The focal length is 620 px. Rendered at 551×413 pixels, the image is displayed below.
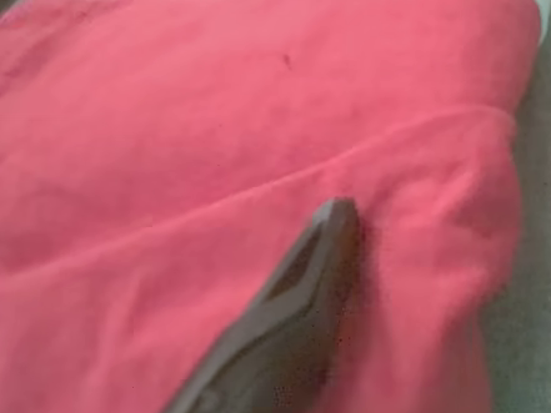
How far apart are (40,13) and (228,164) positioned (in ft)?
0.308

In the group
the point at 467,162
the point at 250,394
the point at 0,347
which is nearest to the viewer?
the point at 250,394

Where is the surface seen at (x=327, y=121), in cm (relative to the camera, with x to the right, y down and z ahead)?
(1.0, -1.6, 12.0)

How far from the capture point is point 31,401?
0.135 m

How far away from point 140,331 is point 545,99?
0.303ft

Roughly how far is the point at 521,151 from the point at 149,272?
7.6 cm

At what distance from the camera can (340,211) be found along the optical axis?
0.104 meters

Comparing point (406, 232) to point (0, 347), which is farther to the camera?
point (0, 347)

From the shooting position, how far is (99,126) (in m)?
0.149

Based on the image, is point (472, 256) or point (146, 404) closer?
point (472, 256)

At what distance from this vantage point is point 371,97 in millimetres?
117

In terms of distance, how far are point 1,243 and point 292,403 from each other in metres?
0.087

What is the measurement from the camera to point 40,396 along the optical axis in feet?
0.440

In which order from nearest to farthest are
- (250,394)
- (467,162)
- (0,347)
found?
(250,394), (467,162), (0,347)

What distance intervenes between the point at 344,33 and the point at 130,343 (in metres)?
0.072

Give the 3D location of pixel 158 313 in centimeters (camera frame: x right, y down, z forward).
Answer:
(-2.0, 1.9, 12.2)

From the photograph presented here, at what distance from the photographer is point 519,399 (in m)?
0.099

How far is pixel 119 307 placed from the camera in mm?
126

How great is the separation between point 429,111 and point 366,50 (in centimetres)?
2.2

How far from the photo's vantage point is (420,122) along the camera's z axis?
0.107 meters

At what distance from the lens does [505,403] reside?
0.330 ft

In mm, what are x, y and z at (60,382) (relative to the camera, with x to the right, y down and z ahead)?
(-37, 32, 132)
